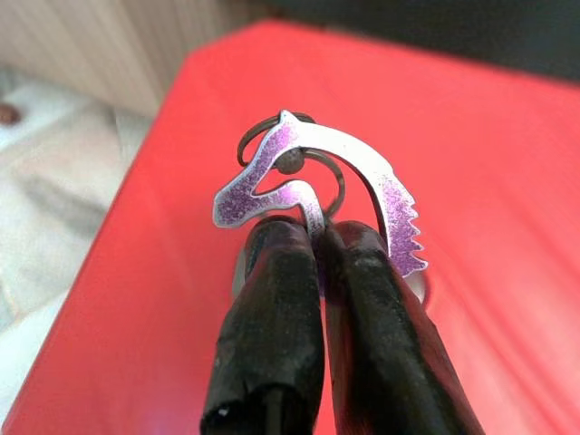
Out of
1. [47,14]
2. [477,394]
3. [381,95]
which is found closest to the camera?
[477,394]

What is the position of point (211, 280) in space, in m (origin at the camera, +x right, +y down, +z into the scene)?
(-0.029, 0.028, 0.148)

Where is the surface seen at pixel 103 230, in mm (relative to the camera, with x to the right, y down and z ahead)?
(-79, 9, 162)

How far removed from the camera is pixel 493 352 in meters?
0.136

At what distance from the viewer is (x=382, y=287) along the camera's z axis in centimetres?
6.3

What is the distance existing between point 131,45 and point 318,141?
0.412 meters

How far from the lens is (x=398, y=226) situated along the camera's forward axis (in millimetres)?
108

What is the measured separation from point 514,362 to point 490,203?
66 millimetres

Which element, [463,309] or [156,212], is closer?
[463,309]

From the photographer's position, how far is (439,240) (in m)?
0.152

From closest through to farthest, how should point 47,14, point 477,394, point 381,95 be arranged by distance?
point 477,394 < point 381,95 < point 47,14

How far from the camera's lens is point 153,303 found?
147 millimetres

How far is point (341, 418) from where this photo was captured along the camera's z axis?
64 millimetres

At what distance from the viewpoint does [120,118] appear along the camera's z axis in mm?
731

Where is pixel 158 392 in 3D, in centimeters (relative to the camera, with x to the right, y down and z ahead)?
(-4.6, 6.8, 13.4)

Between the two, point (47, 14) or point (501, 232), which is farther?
point (47, 14)

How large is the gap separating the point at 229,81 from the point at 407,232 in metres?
0.126

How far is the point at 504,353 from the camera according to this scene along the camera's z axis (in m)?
0.136

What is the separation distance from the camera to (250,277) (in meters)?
0.066

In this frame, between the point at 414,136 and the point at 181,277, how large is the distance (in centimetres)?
12.5

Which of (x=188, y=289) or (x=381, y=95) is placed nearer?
(x=188, y=289)

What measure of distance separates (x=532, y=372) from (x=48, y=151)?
31.79 inches

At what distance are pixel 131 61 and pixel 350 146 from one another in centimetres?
43.1
